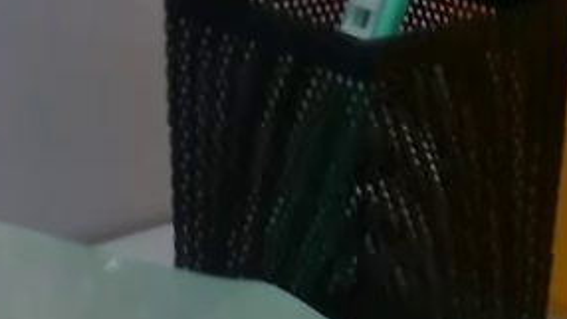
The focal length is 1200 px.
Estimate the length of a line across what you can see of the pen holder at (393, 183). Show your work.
True size ≈ 9.6 cm
Opposite edges: (172, 140), (559, 176)
Size in pixels = √((559 - 172)² + (176 - 140)²) = 389 px
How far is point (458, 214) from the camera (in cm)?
28.3
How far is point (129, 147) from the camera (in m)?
0.40
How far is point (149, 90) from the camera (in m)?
0.39
